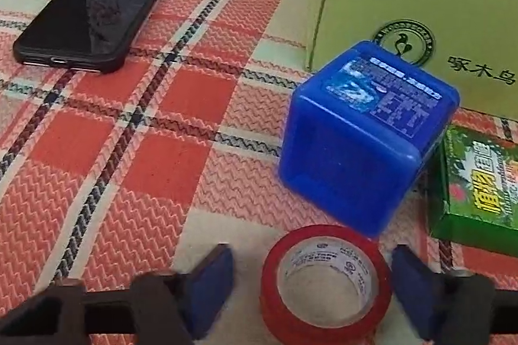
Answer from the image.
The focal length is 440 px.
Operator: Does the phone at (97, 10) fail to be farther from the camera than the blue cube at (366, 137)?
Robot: no
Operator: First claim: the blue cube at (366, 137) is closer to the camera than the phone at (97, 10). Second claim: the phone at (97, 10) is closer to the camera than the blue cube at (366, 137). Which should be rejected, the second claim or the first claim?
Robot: the second claim
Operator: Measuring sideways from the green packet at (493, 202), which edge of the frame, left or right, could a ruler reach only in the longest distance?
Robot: left
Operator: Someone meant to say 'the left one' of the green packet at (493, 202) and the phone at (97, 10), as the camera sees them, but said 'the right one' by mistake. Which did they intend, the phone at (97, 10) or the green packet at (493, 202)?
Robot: the phone
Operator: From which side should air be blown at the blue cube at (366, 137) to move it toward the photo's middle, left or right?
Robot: right
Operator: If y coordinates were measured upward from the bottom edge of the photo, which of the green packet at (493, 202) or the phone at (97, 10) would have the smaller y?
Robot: the green packet
